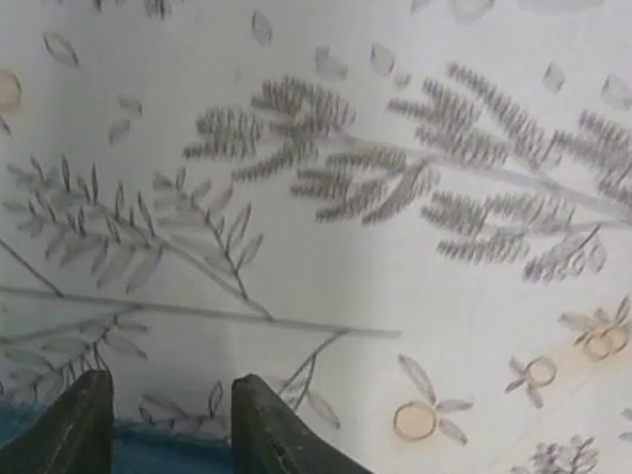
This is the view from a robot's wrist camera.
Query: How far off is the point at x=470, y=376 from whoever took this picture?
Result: The point at x=470, y=376 appears at a camera distance of 164 millimetres.
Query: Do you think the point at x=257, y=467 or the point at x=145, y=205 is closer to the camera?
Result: Between the point at x=257, y=467 and the point at x=145, y=205, the one that comes first in depth is the point at x=257, y=467.
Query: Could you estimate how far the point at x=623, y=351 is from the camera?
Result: The depth of the point at x=623, y=351 is 170 millimetres.
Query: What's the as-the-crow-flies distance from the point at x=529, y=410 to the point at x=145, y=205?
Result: The direct distance between the point at x=529, y=410 and the point at x=145, y=205 works out to 90 millimetres.
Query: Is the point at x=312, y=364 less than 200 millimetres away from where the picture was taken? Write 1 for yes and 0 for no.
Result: 1
